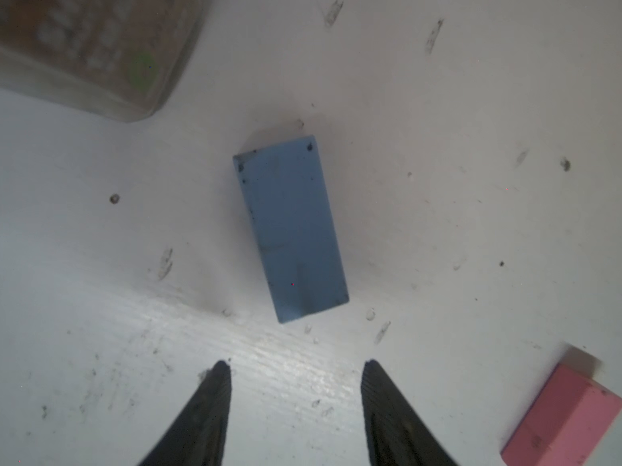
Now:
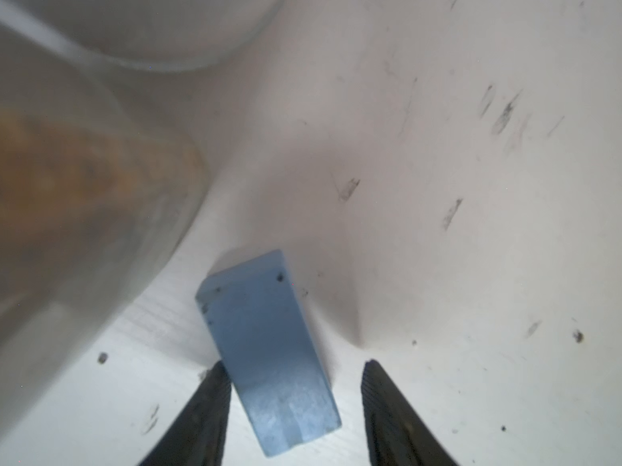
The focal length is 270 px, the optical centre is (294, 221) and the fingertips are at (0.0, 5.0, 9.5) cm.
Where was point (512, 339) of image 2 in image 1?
[504, 168]
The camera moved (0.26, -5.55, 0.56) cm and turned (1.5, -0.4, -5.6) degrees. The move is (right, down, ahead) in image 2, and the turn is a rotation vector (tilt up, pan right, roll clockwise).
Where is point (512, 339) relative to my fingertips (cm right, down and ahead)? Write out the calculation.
Match in image 1: (504, 168)
Lens distortion: small
With the camera's turn undone = (504, 168) rotated by (-1.5, 0.4, 5.6) degrees = (510, 196)
Disparity in y = 196 - 339 = -143 px
Pixels from centre = 196 - 221 = -25 px
Depth = (focal length × move down - pixels from centre × move ahead) / disparity = (270 × (-5.55) - (-25) × 0.56) / (-143) = (-1498.5 - (-14)) / (-143) = -1484.5 / (-143) = 10.4 cm
Right of the camera ≈ 8.4 cm
Down from the camera ≈ 4.3 cm
Offset = (right, down, depth) - fingertips = (8.4, 4.3, 10.4) - (0.0, 5.0, 9.5) = (8.4, -0.7, 0.9) cm
Between the fingers? no
